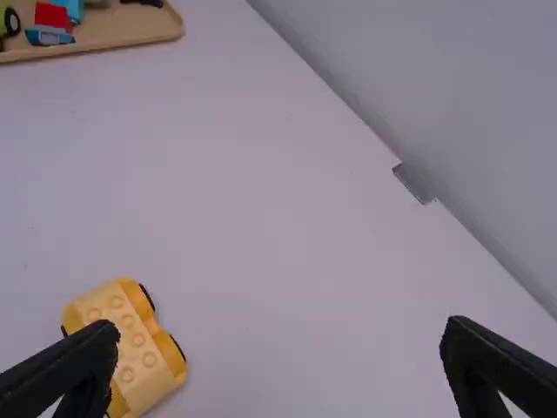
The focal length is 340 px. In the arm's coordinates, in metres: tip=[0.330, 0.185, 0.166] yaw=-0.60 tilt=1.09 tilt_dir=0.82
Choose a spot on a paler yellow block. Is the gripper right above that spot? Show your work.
Paler yellow block: at (151, 366)
Going straight down, the gripper lands at: (210, 411)
Offset right in the image ≈ -0.046 m
Offset up in the image ≈ 0.023 m
Image right, in the arm's axes = (cos(yaw), sin(yaw)) = (cos(-0.60), sin(-0.60)) = (0.825, -0.565)
Image up, in the arm's axes = (-sin(yaw), cos(yaw)) = (0.565, 0.825)
Move = offset right × image right + offset up × image up = -0.046 × (0.825, -0.565) + 0.023 × (0.565, 0.825) = (-0.025, 0.045) m
New position = tip + move = (0.330, 0.185) + (-0.025, 0.045) = (0.305, 0.230) m
Distance to move = √((-0.025)² + 0.045²) = 0.051 m
Lined up (within 0.02 m)? 0.051 ≥ 0.02, so no
